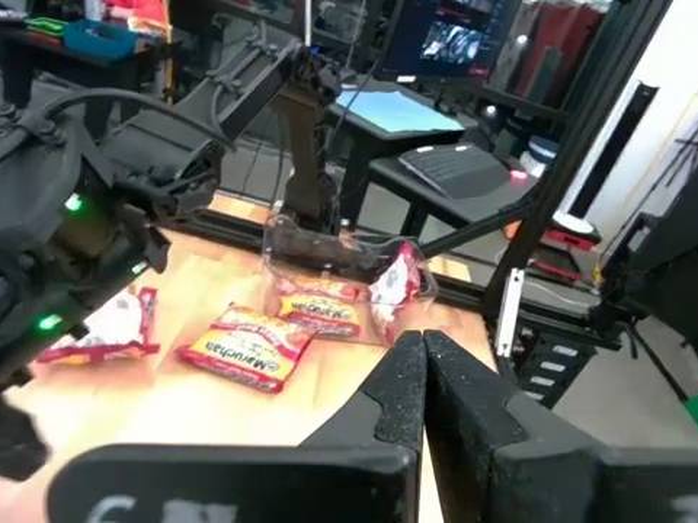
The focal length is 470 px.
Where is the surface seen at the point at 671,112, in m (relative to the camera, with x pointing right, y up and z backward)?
(2.076, 0.961, -2.899)

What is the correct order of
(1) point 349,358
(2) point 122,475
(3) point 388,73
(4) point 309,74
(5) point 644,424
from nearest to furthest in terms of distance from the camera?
(2) point 122,475
(4) point 309,74
(1) point 349,358
(3) point 388,73
(5) point 644,424

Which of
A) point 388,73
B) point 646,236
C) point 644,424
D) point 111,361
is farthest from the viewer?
point 646,236

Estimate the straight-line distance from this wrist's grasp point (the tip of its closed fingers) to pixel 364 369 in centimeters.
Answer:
56.9

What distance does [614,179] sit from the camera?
318.9 cm

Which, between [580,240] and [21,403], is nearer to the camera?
[21,403]

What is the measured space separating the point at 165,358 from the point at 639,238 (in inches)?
132.66

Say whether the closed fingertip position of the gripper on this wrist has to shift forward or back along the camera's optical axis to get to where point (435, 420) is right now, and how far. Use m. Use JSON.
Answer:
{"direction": "back", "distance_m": 0.022}

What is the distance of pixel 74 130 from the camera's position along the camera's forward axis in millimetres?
269

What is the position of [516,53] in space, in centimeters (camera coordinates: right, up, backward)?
(120.2, 148.9, -329.2)

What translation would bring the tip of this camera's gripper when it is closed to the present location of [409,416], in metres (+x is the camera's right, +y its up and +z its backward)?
(-0.008, -0.002, 0.043)

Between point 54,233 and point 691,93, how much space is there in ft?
11.745

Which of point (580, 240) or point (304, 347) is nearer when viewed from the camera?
point (304, 347)

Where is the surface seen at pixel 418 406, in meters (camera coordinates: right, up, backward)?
(0.010, -0.021, -0.069)

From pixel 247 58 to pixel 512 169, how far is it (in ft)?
3.976

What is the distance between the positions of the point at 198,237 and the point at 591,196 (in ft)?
10.003

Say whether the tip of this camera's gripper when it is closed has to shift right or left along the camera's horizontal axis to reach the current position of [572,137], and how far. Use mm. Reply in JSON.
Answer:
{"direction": "right", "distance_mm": 320}

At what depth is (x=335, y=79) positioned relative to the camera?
505 mm

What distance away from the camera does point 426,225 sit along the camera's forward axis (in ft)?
5.536

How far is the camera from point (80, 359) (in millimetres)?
529

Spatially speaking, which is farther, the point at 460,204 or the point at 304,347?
the point at 460,204

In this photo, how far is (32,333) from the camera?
11.74 inches

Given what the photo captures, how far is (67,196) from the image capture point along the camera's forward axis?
0.844 ft

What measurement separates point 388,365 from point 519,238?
76.0 cm

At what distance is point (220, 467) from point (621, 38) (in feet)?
2.516

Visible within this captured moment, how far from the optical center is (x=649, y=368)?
2414 millimetres

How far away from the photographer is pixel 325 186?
27.73 inches
